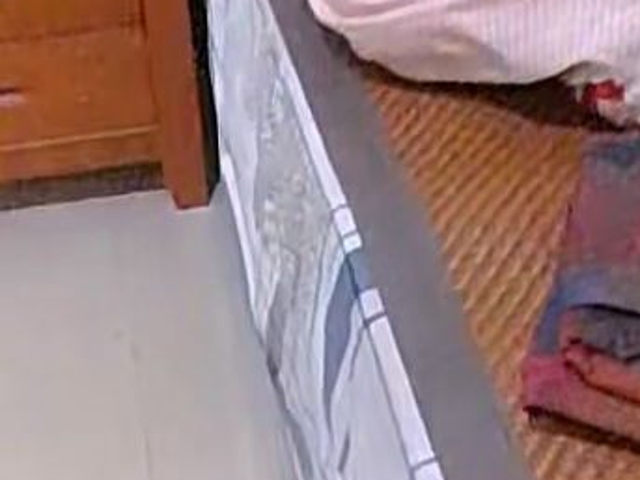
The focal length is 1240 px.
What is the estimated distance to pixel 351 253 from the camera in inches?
31.71

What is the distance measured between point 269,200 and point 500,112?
0.722 ft

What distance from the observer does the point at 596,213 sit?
691mm

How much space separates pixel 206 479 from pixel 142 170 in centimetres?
39.4

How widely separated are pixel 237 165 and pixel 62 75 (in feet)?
1.411

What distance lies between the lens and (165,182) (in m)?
1.512

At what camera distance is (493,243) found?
0.756 metres

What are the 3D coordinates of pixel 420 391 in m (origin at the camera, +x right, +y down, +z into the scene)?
(0.056, 0.086, 0.725)

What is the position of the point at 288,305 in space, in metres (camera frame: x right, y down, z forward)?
(-0.026, 0.050, 0.964)

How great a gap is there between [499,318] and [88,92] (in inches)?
32.92

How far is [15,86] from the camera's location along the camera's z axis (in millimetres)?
1428

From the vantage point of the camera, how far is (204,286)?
5.137ft

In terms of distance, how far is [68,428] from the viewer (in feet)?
4.917

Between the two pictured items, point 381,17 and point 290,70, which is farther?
point 290,70

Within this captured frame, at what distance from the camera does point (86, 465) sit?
1485mm

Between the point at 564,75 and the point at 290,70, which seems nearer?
the point at 564,75

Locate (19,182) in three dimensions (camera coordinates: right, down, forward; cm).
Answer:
(-37.8, -7.2, 152.7)

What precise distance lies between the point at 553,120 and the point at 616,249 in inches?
6.24

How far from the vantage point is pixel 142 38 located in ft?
4.515

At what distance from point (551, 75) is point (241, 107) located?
0.305 metres

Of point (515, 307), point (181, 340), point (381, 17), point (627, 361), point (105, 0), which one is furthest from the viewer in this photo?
point (181, 340)

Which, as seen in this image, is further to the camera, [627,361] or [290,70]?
[290,70]

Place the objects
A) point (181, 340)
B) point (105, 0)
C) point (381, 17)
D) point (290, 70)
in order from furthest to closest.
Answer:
point (181, 340) → point (105, 0) → point (290, 70) → point (381, 17)
